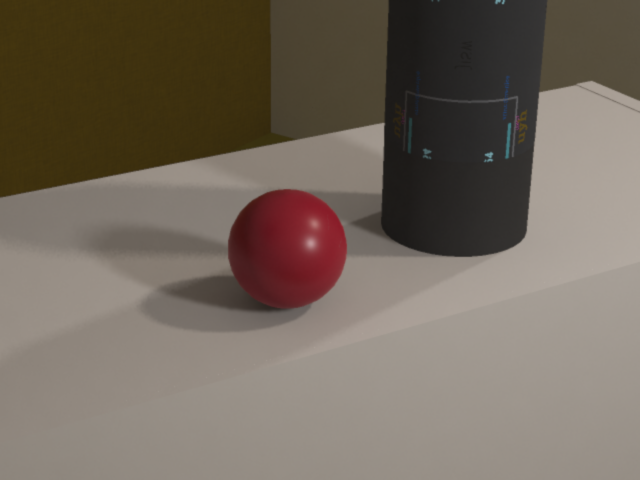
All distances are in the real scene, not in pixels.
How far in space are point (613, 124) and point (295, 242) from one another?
263 mm

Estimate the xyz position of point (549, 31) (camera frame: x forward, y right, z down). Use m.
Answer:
(3.636, 0.637, -0.579)

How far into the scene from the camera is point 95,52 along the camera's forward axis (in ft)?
11.754

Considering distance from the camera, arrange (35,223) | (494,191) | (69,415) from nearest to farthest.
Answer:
(69,415)
(494,191)
(35,223)

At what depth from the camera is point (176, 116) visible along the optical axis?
393.9 centimetres

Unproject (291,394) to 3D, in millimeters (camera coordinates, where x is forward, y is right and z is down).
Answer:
(446, -10, 53)

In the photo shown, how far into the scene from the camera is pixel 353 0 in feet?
13.079

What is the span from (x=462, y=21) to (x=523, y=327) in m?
0.116

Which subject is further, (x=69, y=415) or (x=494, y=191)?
(x=494, y=191)

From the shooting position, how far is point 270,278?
0.452m

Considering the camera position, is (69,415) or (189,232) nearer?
(69,415)

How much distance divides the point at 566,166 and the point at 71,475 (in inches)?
11.42

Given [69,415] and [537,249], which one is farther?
[537,249]

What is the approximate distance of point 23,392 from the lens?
42.1cm

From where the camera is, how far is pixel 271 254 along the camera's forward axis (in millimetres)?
449

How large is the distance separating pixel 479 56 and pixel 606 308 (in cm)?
11.3

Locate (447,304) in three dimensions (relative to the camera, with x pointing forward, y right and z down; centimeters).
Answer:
(47.8, 4.7, 2.4)

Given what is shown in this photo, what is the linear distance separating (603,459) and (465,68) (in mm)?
181

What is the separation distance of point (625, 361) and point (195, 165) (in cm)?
21.0

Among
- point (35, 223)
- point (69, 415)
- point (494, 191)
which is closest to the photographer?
point (69, 415)

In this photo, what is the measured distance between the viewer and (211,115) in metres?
4.077

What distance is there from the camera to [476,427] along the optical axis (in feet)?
1.643

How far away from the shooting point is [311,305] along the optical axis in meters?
0.476
